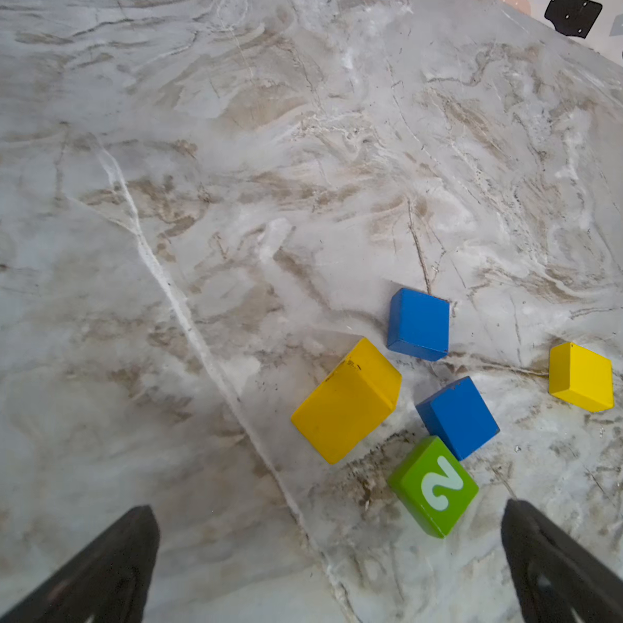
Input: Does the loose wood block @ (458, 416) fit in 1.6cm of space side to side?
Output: No.
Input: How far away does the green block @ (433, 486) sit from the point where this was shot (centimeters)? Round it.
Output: 16
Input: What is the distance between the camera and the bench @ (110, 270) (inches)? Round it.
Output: 7
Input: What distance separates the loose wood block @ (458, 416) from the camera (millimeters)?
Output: 177
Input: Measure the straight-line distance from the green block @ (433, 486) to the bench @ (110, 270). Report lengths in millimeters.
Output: 180
